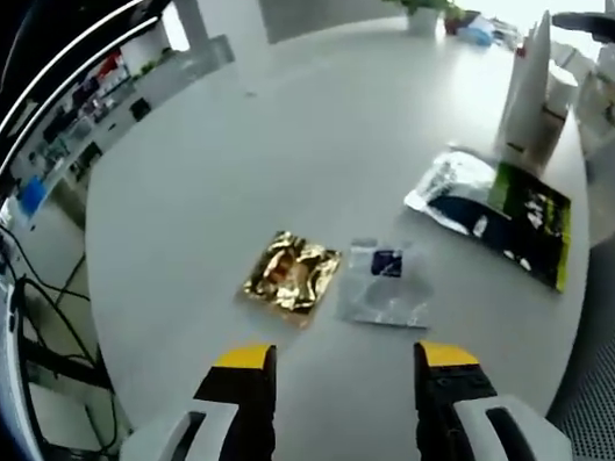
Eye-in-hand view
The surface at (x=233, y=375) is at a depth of 7.5 centimetres.
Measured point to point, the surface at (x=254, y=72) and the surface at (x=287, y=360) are 70.2 centimetres apart.
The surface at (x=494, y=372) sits 10.1 centimetres from the camera.
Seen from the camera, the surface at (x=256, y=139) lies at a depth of 31.7 centimetres.
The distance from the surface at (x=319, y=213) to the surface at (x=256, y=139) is 17.1 centimetres.
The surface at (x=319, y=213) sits 21.1 centimetres from the camera.
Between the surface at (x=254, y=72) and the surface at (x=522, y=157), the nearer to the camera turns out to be the surface at (x=522, y=157).
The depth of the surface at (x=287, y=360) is 14.5 centimetres.
